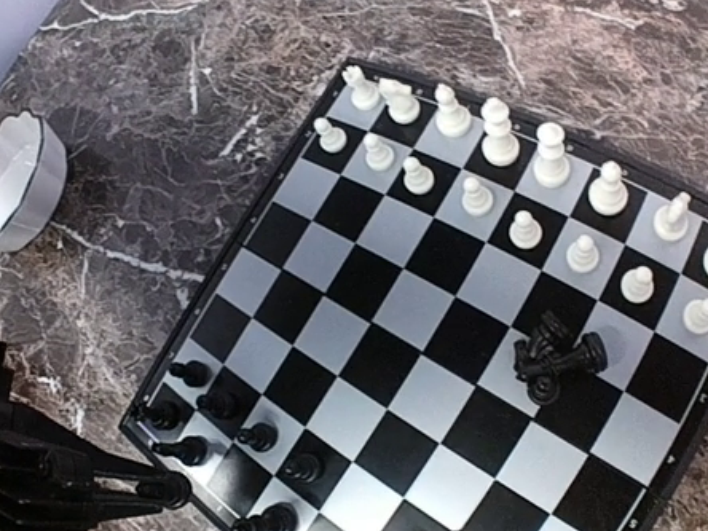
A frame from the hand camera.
Where along the depth axis is point (311, 329), counting from the camera, in m? Round it. Return JSON.
Answer:
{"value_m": 0.29}
Where along the depth axis is point (313, 281), counting from the camera, in m? Round it. Return JSON.
Answer:
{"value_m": 0.30}
Where along the depth axis is point (294, 426), counting from the camera, in m? Round it. Return JSON.
Answer:
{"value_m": 0.27}
Where along the depth axis is point (495, 308), counting from the camera, in m? Round it. Return JSON.
Answer:
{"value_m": 0.26}
Where along the depth axis is point (53, 391), counting from the camera, in m? Round it. Return JSON.
Answer:
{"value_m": 0.36}
Where along the depth axis is point (270, 58), counting from the camera, in m? Round it. Return JSON.
Answer:
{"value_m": 0.39}
Tell me the distance from the viewpoint to point (563, 77). Measure in m. Round it. Return JSON.
Answer:
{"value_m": 0.30}
I'm wondering how far point (311, 329) is from point (313, 281). Measure in m. Round it. Return JSON.
Answer:
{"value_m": 0.03}
